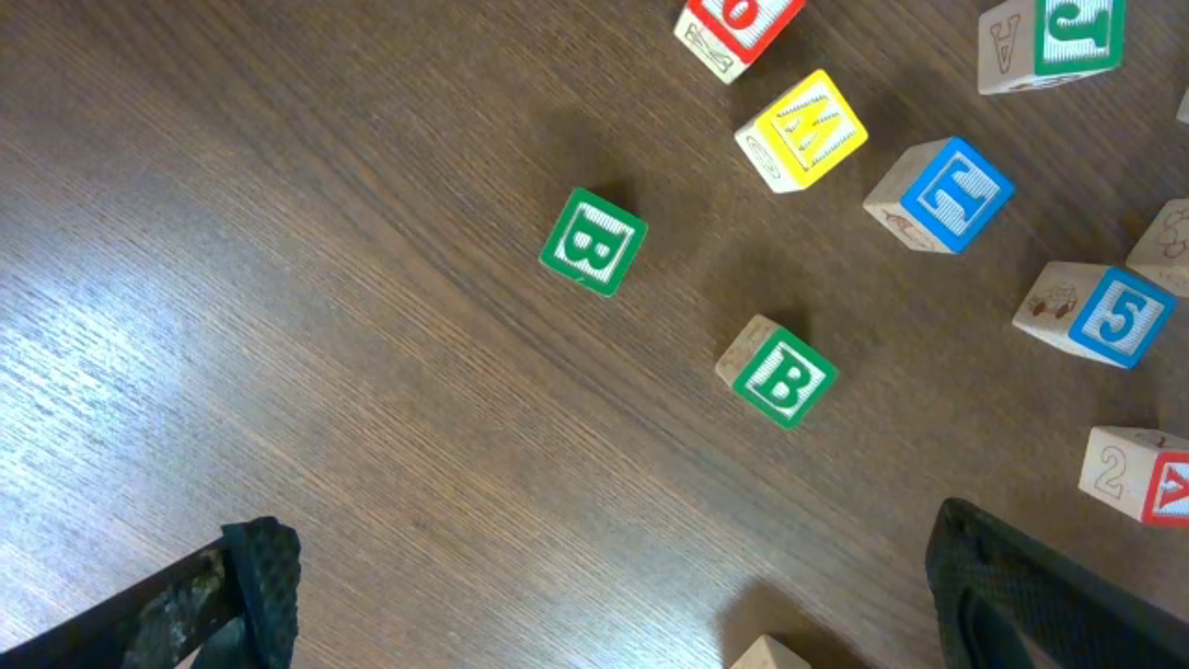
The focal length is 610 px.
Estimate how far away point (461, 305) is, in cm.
25.1
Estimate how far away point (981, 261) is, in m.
0.249
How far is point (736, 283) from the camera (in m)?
0.250
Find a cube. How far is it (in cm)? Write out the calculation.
Position in the image: (1097, 309)
Endpoints: (1074, 354), (1116, 269)
Size in the image = sqrt((1116 - 1074)^2 + (354 - 269)^2) = 95 px
True size: about 3.4 cm
Distance = focal length * true size / size in the image = 610 * 3.4 / 95 = 21.8 cm
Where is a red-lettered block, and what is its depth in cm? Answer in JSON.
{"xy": [712, 34], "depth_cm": 20.7}
